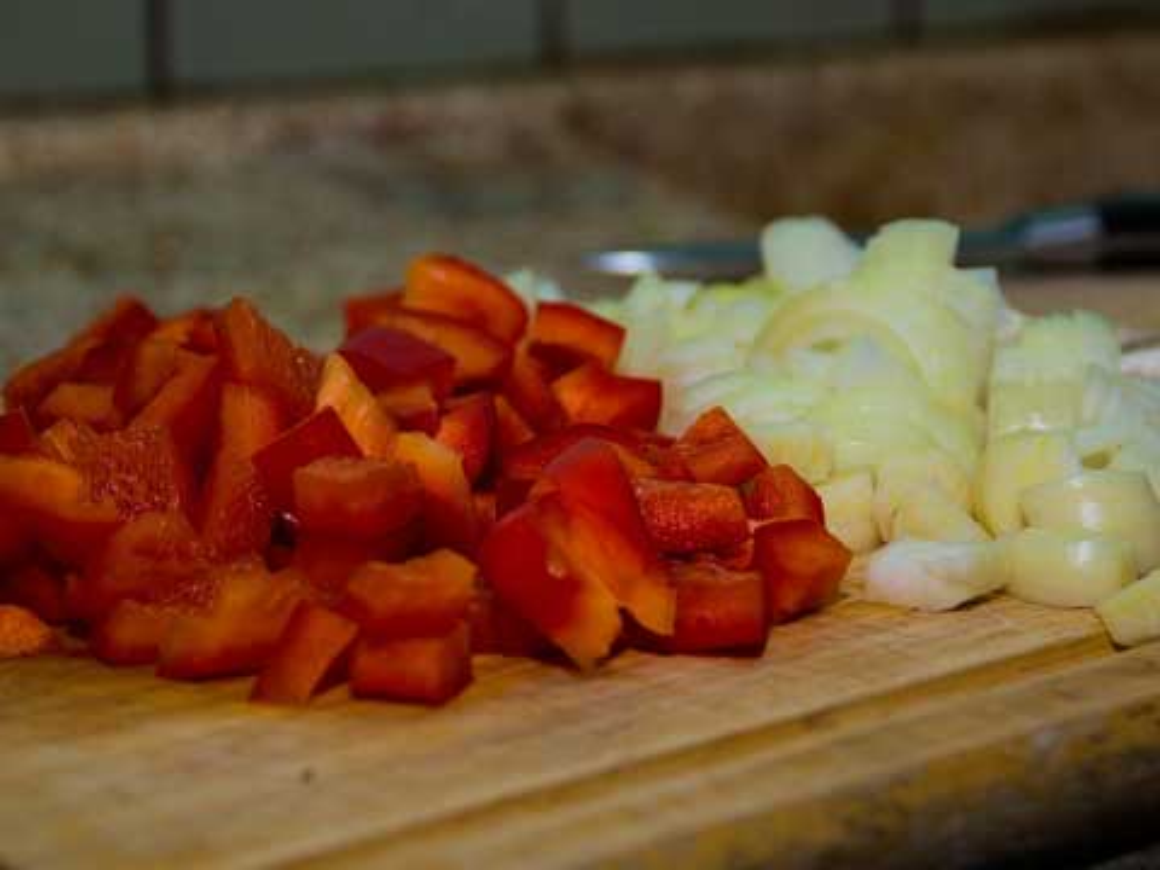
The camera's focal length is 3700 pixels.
Give the 3D distance separating the diced red bell pepper @ (x=605, y=530) and the surface at (x=390, y=387). Give it in inches. Return JSON.
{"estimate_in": 2.1}
Give the 3D distance separating the surface at (x=670, y=598) and the surface at (x=438, y=530). Give it in inches. Return JSON.
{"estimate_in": 1.3}
Estimate depth: the diced red bell pepper @ (x=605, y=530). Give it in inches. Return JSON.
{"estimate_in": 17.7}
What depth would a depth sensor at the camera report for the surface at (x=670, y=598) in inches? Return JSON.
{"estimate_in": 17.7}
Is the surface at (x=390, y=387) in excess of 9 in from the lens? Return JSON.
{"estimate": true}
Depth of the surface at (x=414, y=711) from the viewer in inches? Return JSON.
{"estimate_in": 17.0}
depth from camera for the surface at (x=438, y=530)
Give it in inches. Return JSON.
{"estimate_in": 18.2}
